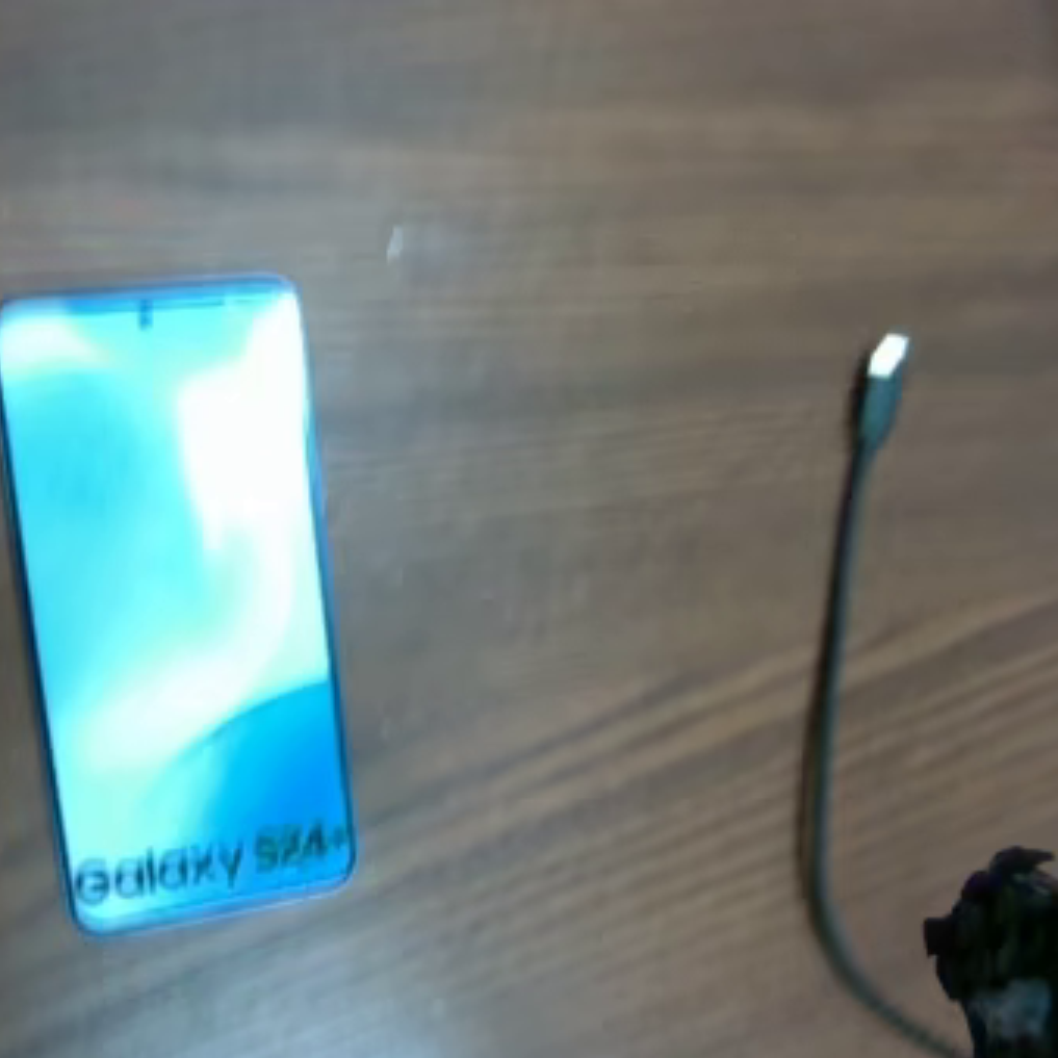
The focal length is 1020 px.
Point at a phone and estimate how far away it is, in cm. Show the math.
Position in the image: (148, 376)
Endpoints: (139, 289), (213, 912)
Size in pixels = √((213 − 139)² + (912 − 289)²) = 627 px
Real size ≈ 15.9 cm
Distance from the camera = focal length × real size ÷ size in pixels = 1020 × 15.9 ÷ 627 = 25.9 cm
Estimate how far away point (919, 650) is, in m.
0.33
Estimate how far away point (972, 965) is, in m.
0.09
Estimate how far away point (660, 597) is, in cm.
30.0
